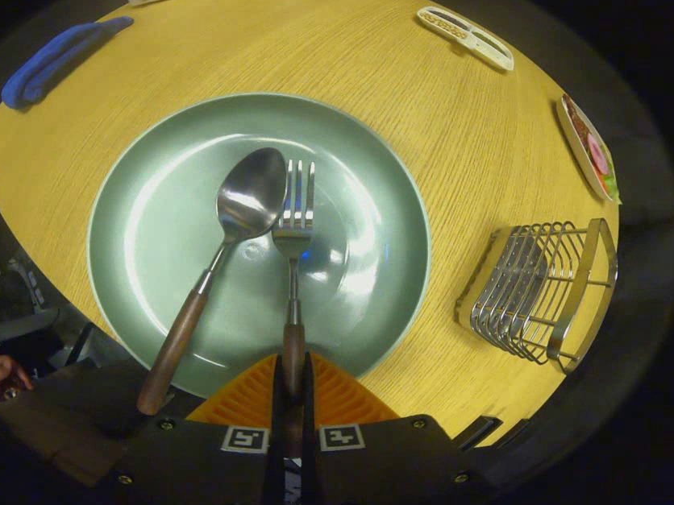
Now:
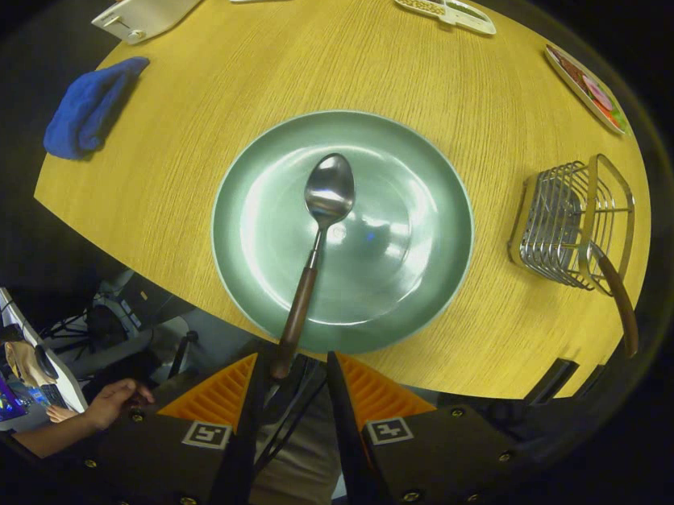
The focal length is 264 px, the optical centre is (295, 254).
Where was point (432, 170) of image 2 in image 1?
[392, 196]
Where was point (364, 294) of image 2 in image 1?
[267, 335]
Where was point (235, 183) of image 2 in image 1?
[139, 161]
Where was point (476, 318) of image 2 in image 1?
[401, 377]
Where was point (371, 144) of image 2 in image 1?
[325, 147]
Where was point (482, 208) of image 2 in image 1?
[439, 255]
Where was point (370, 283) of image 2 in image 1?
[277, 323]
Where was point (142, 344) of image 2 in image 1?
[46, 322]
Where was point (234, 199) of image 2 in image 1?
[131, 181]
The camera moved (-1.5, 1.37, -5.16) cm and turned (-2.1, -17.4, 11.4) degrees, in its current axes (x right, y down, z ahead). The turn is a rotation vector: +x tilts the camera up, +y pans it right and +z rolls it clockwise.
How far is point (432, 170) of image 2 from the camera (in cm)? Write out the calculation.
Same point in image 1: (392, 196)
Lens distortion: too large to triangulate
Estimated depth ≈ 17.9 cm
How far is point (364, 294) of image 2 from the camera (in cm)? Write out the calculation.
Same point in image 1: (267, 335)
Lens distortion: too large to triangulate
Estimated depth ≈ 20.7 cm
